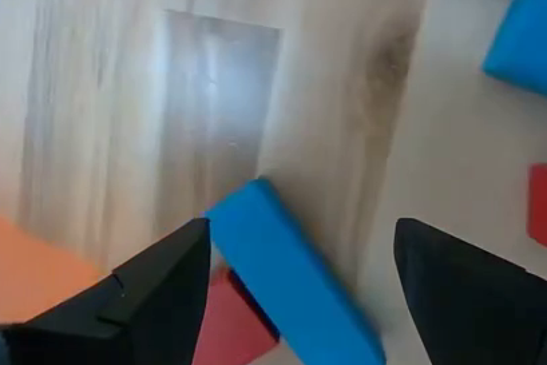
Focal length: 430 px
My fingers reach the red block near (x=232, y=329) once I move 2 centimetres left, 5 centimetres down and 2 centimetres forward.
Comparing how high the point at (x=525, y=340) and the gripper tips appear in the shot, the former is lower.
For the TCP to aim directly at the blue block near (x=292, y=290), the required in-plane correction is 0 centimetres left and 3 centimetres down.
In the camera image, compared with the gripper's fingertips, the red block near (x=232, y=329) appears lower.
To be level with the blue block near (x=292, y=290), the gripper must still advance 2 centimetres.
